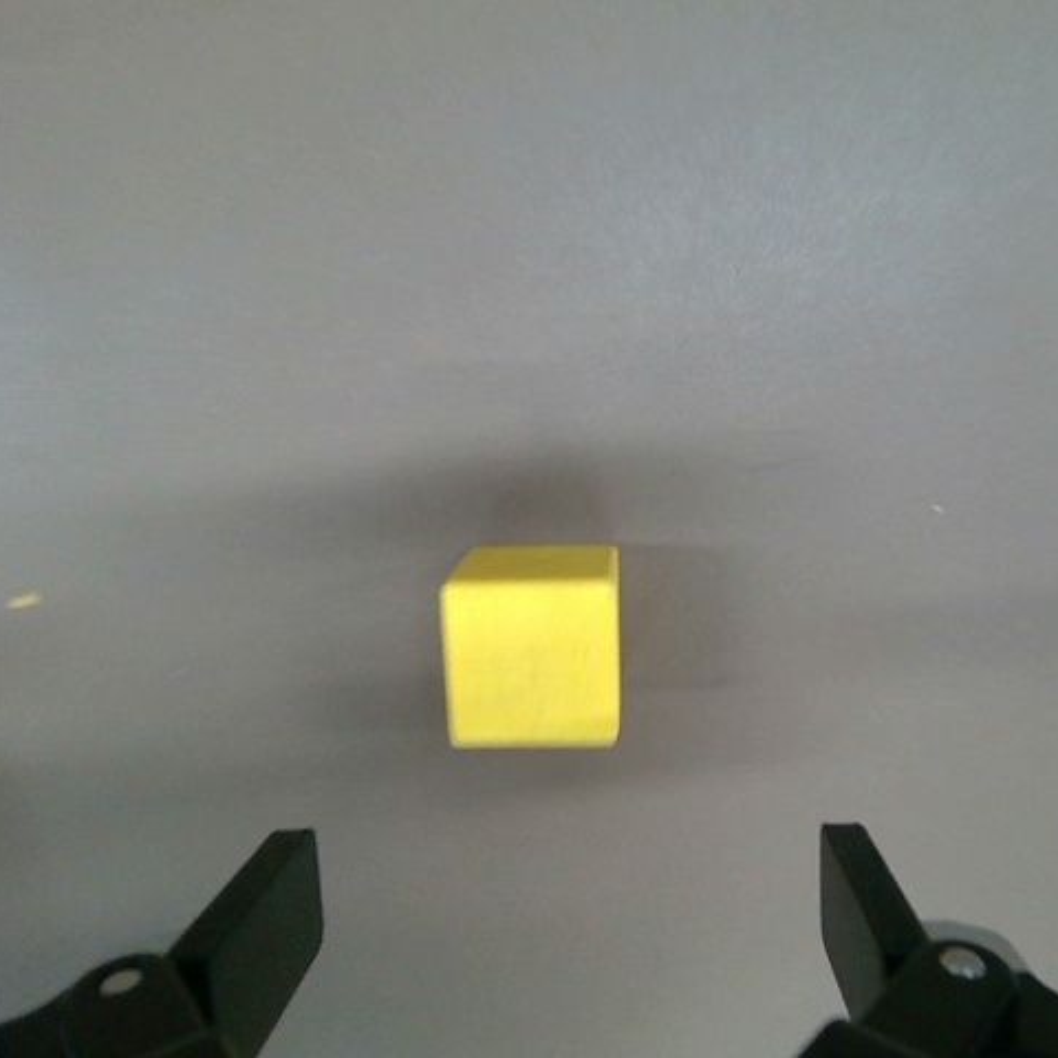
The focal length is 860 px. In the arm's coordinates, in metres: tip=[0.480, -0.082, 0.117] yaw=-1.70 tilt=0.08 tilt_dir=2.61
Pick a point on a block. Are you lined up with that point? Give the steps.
Block: pixel (536, 646)
Where the gripper would land: (597, 676)
Gap right in the picture ≈ -0.017 m
Gap up in the picture ≈ 0.009 m
Picture right, in the arm's axes = (cos(yaw), sin(yaw)) = (cos(-1.70), sin(-1.70)) = (-0.129, -0.992)
Picture up, in the arm's axes = (-sin(yaw), cos(yaw)) = (0.992, -0.129)
Move = gap right × picture right + gap up × picture up = -0.017 × (-0.129, -0.992) + 0.009 × (0.992, -0.129) = (0.011, 0.016) m
Target = tip + move = (0.480, -0.082) + (0.011, 0.016) = (0.491, -0.066) m
Distance to move = √(0.011² + 0.016²) = 0.019 m
Lined up (within 0.02 m)? 0.019 < 0.02, so yes
